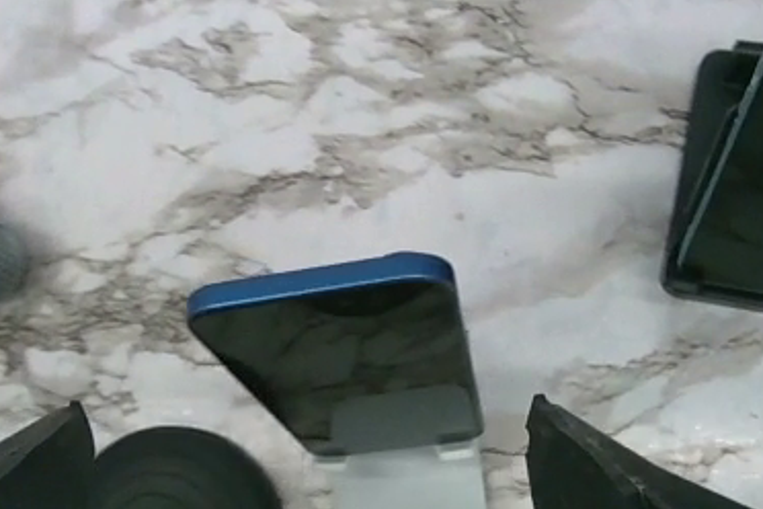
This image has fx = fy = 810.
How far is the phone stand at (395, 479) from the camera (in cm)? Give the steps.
Physical size ≈ 6.6 cm
Opposite edges: (332, 488), (480, 467)
Size in pixels = sqrt((480 - 332)^2 + (488 - 467)^2) = 149 px
Distance from the camera = focal length * physical size / size in pixels = 810 * 6.6 / 149 = 35.9 cm
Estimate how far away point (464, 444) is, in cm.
32.3
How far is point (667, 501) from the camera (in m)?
0.095
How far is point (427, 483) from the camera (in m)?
0.351
